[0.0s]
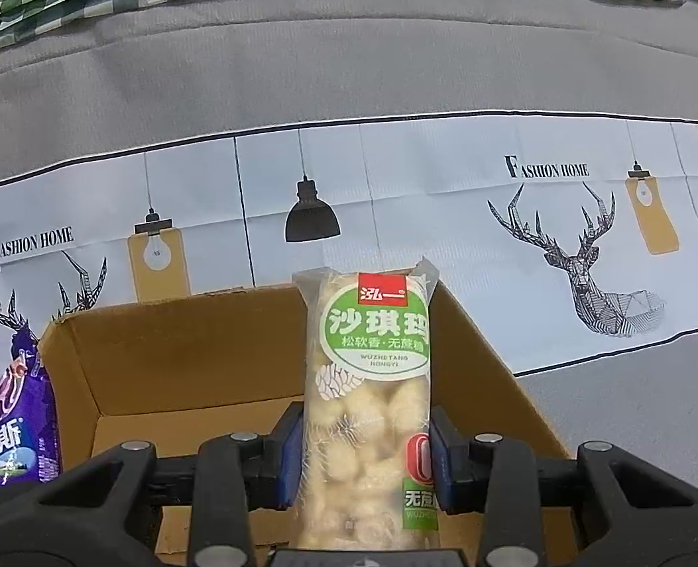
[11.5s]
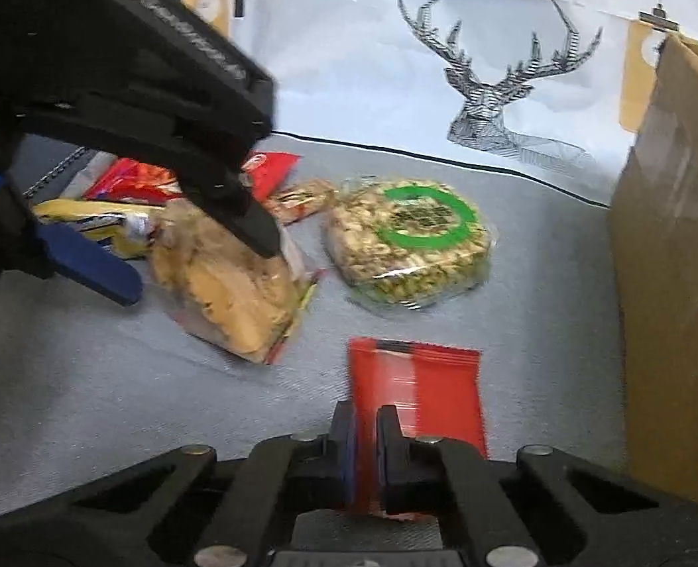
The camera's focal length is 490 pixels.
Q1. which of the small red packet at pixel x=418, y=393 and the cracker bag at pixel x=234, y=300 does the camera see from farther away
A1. cracker bag

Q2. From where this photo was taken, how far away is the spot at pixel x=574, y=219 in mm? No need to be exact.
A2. 292

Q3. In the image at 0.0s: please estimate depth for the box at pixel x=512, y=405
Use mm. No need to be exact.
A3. 246

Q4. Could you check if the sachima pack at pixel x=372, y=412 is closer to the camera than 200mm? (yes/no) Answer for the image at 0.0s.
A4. Yes.

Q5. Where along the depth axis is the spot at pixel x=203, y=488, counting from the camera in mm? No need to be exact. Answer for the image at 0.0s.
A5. 74

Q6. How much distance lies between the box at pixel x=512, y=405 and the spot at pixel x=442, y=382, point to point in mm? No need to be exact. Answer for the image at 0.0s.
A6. 102

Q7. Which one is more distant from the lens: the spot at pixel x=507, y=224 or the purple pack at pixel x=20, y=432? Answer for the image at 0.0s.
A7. spot at pixel x=507, y=224

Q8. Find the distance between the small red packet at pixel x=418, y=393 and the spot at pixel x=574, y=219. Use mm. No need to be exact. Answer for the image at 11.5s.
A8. 203

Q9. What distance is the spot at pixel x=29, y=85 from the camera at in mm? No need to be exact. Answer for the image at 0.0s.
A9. 437

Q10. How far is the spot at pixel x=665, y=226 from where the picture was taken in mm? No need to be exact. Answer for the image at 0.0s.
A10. 573

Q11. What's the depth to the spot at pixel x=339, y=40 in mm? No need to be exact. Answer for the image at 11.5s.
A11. 432

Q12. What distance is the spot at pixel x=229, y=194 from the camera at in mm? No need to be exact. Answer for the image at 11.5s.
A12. 148

